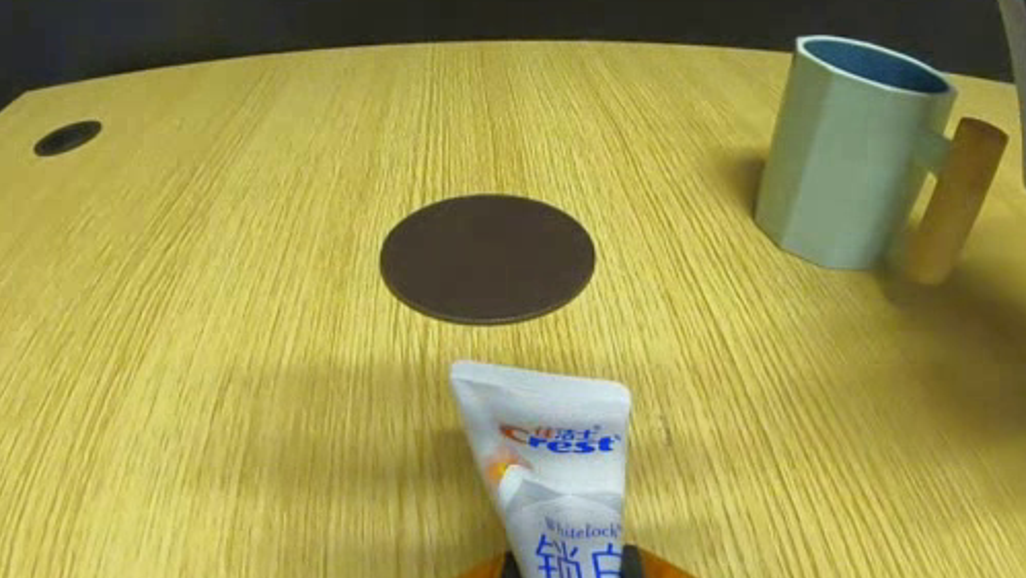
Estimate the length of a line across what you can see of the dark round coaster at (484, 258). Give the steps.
Physical size ≈ 9.8 cm
Opposite edges: (381, 260), (595, 260)
Size in pixels = 595 − 381 = 214 px
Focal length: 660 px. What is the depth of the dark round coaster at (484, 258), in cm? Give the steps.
Distance = focal length × physical size ÷ size in pixels = 660 × 9.8 ÷ 214 = 30.2 cm
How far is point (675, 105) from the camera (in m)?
0.453
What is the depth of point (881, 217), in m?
0.288
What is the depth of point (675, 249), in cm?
31.0
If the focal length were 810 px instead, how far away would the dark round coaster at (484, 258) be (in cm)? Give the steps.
Distance = focal length × physical size ÷ size in pixels = 810 × 9.8 ÷ 214 = 37.1 cm
